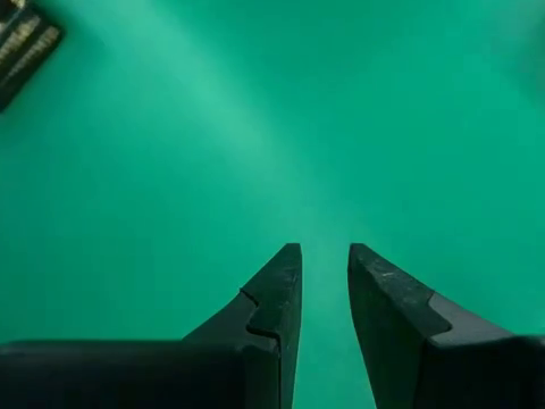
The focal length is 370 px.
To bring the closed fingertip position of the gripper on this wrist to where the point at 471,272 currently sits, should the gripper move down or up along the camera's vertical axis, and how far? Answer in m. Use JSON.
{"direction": "down", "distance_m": 0.023}

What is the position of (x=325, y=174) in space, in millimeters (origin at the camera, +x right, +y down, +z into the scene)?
(39, -22, 271)

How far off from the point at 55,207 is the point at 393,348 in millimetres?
385

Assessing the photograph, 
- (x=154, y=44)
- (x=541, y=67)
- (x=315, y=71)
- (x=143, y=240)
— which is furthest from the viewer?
(x=154, y=44)

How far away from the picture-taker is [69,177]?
37.7 centimetres

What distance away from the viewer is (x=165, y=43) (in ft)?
1.22

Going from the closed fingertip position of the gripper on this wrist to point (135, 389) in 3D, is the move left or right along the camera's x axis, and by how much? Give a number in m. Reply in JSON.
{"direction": "left", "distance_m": 0.031}

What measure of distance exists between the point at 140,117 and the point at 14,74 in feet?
0.65

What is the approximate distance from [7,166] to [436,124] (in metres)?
0.44

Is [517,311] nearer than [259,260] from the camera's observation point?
Yes

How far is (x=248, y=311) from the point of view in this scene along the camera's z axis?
6.8 centimetres

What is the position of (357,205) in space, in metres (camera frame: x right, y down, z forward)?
(0.060, 0.000, 0.257)

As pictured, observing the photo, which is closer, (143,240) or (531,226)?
(531,226)

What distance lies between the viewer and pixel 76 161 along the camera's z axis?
0.38 metres

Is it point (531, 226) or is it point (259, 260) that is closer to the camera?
point (531, 226)

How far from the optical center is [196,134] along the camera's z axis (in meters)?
0.33

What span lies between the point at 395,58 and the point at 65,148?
33.1cm

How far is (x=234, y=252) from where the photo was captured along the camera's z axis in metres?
0.29

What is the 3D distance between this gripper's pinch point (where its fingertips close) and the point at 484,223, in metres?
0.16

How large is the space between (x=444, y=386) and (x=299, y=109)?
26.0cm

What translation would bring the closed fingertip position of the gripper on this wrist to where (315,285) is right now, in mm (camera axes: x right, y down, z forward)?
(12, 38, 147)

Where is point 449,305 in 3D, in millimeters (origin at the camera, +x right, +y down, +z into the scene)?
(34, 19, 69)

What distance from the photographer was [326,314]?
247 millimetres

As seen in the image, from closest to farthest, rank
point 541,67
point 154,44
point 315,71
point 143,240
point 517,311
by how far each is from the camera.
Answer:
point 517,311, point 541,67, point 315,71, point 143,240, point 154,44

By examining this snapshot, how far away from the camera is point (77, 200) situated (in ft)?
1.20

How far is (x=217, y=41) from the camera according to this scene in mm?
344

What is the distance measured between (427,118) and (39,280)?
1.208 ft
